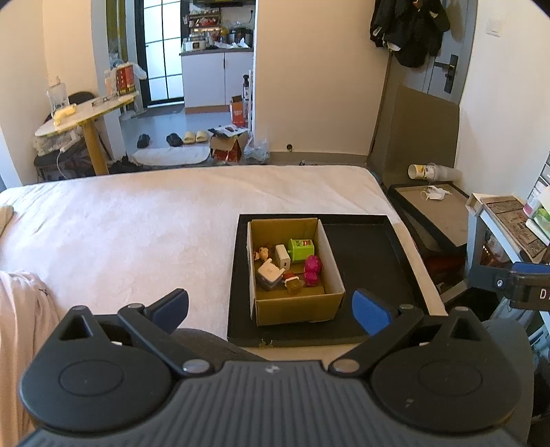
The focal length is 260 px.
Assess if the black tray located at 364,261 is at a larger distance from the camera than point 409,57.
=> no
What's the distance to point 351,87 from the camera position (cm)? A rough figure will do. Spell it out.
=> one hundred fifty centimetres
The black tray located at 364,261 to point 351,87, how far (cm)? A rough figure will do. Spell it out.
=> one hundred forty-five centimetres
